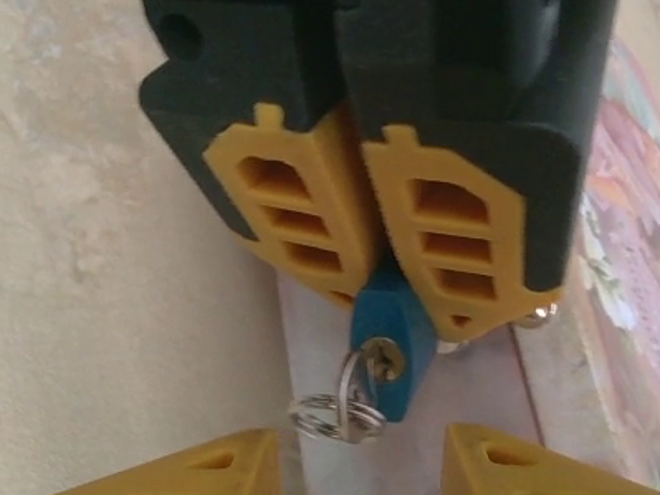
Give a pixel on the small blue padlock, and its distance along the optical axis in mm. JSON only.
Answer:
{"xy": [391, 325], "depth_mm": 108}

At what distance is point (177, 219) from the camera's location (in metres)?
0.239

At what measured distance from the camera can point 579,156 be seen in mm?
66

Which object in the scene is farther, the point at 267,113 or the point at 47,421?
the point at 47,421

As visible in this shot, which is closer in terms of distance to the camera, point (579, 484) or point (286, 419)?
point (579, 484)

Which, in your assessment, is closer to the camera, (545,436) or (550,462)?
(550,462)

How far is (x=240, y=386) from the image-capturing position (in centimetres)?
22.9

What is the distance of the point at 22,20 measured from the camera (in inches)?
9.29

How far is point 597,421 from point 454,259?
2.42 inches

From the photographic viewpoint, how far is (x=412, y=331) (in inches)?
4.33

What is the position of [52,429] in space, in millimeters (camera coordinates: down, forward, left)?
(53, 196, 81)

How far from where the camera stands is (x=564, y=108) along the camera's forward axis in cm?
6.8

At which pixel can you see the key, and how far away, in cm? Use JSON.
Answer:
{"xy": [364, 370], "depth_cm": 11.1}

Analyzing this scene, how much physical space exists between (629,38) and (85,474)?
0.472 m

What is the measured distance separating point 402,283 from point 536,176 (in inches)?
1.58

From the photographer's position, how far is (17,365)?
0.197 m

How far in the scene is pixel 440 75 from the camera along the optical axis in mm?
63

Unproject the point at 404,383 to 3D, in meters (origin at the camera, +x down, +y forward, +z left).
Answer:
(0.023, 0.112, -0.013)

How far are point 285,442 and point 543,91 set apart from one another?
0.608 feet
